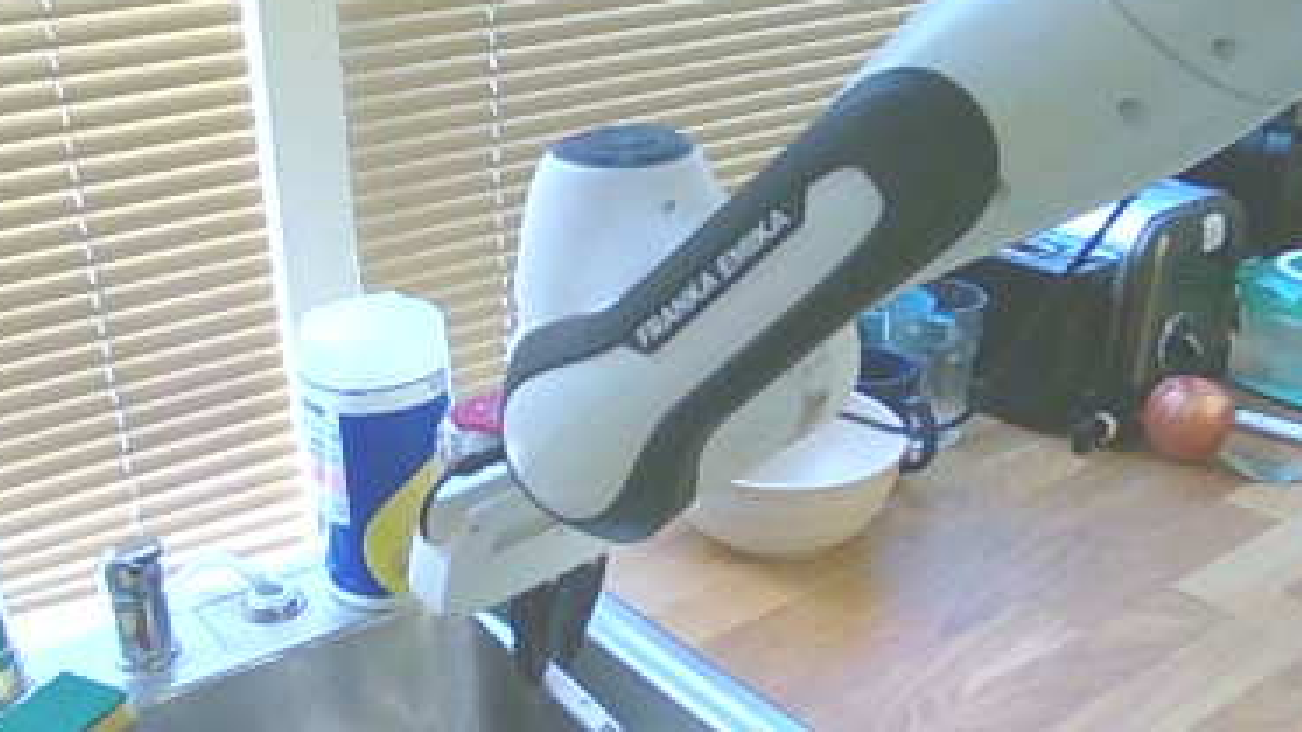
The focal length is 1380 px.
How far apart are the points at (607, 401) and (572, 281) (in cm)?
12.0
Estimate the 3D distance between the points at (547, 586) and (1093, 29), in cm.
45.3
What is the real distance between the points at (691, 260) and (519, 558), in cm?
28.0
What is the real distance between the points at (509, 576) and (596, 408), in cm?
22.0
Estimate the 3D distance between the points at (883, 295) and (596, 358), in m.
0.118
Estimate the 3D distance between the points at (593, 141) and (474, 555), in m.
0.221
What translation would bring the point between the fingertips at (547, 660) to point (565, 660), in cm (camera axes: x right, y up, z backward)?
1.0, 0.2, 1.0
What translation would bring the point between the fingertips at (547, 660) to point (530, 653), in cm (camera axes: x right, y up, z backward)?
-1.1, 0.6, 0.8
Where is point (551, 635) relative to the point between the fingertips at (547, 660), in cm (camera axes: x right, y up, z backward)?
0.0, 2.1, 3.3
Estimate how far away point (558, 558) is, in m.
0.770
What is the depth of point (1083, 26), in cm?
42.3
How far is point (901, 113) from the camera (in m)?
0.447
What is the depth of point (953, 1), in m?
0.453
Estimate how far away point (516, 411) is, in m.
0.586
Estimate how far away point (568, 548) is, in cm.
77.1
